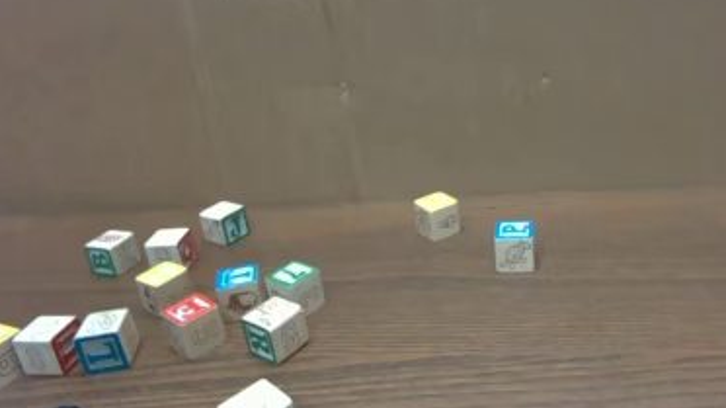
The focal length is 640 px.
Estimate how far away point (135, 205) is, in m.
0.71
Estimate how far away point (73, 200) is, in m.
0.73
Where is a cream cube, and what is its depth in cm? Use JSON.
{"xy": [166, 282], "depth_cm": 48.0}
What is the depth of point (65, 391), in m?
0.42
